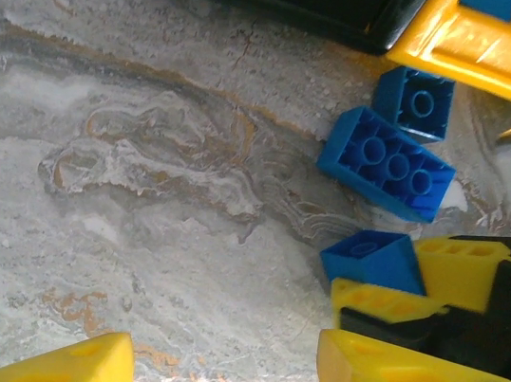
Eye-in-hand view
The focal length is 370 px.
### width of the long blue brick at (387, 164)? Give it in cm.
3.7

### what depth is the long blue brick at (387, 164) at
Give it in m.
0.181

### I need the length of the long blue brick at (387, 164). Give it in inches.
2.7

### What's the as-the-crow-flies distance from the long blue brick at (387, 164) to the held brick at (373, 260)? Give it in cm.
4.8

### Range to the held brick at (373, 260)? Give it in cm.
17.3

